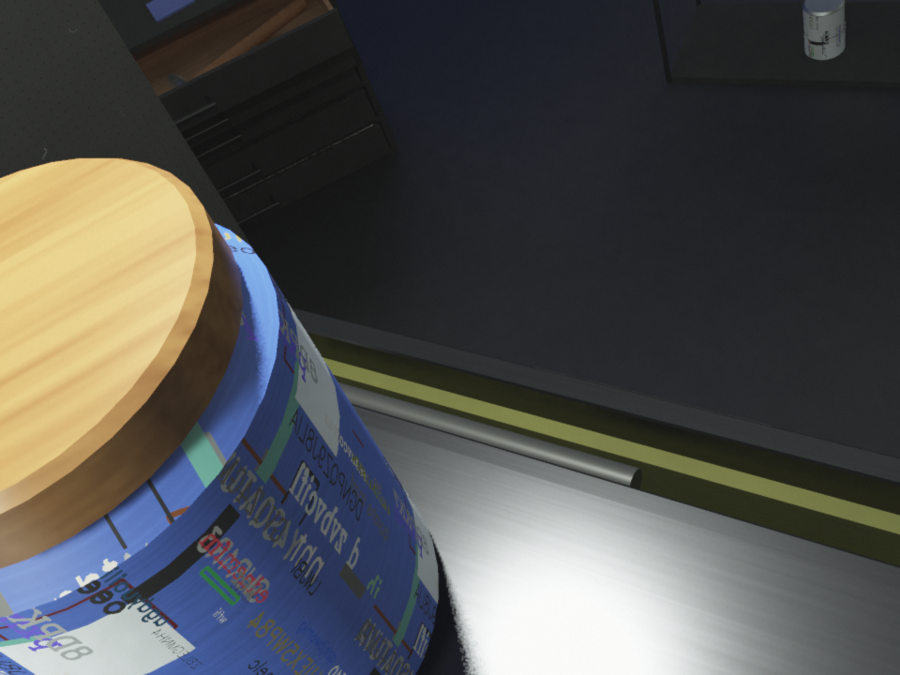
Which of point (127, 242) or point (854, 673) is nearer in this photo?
point (127, 242)

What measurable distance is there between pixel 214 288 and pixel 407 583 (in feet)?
0.294

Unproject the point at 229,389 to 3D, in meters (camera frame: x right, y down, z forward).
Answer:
(-0.035, 0.008, 0.169)

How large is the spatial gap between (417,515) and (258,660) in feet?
0.219

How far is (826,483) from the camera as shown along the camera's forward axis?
0.415 metres

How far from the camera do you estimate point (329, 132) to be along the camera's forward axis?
7.046 ft

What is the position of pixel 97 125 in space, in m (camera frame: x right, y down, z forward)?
(-0.292, -0.176, 0.872)

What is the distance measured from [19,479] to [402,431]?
0.531 feet

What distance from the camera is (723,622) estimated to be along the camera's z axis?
8.94 inches

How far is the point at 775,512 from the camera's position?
43.6 cm

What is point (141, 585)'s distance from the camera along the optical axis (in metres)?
0.163

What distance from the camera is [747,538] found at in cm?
25.1

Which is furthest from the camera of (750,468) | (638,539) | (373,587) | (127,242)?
(750,468)

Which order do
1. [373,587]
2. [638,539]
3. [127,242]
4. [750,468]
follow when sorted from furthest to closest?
[750,468] → [638,539] → [373,587] → [127,242]

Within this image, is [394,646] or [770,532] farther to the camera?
[770,532]

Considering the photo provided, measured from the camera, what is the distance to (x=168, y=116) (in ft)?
2.976

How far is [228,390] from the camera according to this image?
0.169 meters

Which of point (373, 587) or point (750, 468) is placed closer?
point (373, 587)

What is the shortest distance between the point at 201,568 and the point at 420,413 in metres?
0.208

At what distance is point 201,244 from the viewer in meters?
0.169

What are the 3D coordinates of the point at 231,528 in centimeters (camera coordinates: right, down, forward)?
(-3.5, 3.1, 17.0)

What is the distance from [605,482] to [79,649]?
14.4cm
